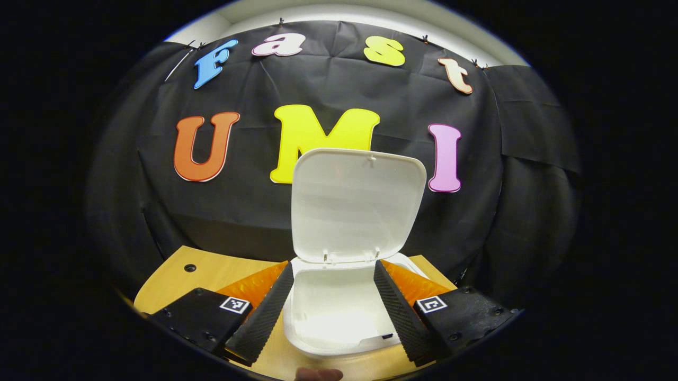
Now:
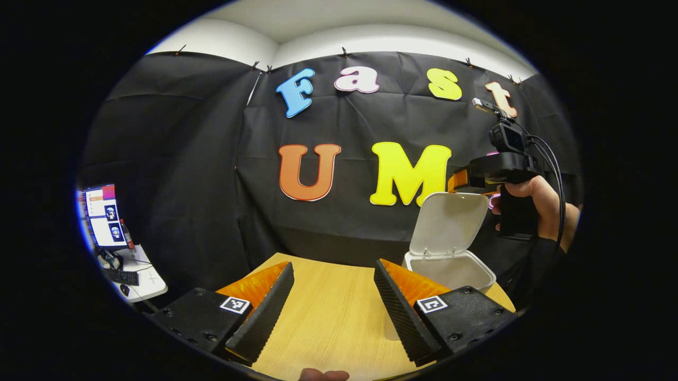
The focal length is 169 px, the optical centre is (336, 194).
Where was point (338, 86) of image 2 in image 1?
[255, 52]
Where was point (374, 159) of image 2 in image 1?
[276, 125]
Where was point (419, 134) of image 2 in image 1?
[338, 96]
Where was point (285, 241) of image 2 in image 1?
[187, 232]
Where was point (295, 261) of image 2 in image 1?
[199, 255]
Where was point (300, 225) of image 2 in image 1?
[197, 213]
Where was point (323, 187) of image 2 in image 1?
[216, 163]
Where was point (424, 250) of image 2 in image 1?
[322, 252]
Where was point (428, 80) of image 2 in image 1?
[365, 45]
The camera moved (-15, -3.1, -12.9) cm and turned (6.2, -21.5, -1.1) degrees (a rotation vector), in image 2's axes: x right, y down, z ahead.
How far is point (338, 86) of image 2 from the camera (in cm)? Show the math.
In image 1: (255, 52)
Lens distortion: too large to triangulate
Depth by eye ≈ 64.8 cm
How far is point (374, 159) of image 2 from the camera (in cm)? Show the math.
In image 1: (276, 125)
Lens distortion: too large to triangulate
Depth by eye ≈ 66.1 cm
